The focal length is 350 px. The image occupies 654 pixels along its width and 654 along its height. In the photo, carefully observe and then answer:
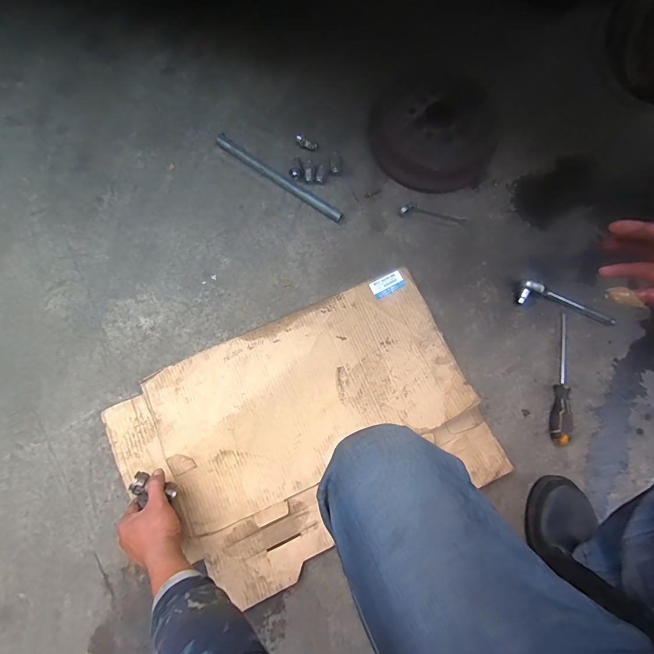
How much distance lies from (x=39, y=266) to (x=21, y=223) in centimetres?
10.6

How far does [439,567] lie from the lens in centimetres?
28.4

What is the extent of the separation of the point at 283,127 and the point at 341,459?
0.733 m

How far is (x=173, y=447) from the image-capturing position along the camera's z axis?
24.43 inches

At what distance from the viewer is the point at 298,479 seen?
621 millimetres

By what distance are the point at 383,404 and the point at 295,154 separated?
55.3 cm

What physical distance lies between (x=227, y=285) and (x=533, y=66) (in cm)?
80.7

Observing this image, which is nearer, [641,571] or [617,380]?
[641,571]

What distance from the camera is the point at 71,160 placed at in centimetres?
75.8

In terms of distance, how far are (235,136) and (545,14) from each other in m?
0.649

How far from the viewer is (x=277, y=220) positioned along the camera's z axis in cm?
73.5

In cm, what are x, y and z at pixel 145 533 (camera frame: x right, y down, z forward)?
(-25.6, 29.1, 49.9)

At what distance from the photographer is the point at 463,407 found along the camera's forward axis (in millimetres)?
602

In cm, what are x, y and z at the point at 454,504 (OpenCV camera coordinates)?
(11.3, 15.7, 31.4)

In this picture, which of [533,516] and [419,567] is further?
[533,516]

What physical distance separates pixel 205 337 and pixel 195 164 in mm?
382

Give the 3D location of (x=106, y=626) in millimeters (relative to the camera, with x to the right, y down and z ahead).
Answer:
(-362, 492, 582)

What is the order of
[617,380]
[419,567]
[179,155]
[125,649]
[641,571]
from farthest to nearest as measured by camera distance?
[179,155]
[617,380]
[125,649]
[641,571]
[419,567]

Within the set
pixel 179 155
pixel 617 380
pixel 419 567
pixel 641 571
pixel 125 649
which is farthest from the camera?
pixel 179 155

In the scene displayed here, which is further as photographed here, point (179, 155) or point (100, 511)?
point (179, 155)

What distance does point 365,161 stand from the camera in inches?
30.52

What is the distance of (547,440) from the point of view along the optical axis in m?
0.658

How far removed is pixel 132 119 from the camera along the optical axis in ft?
2.573
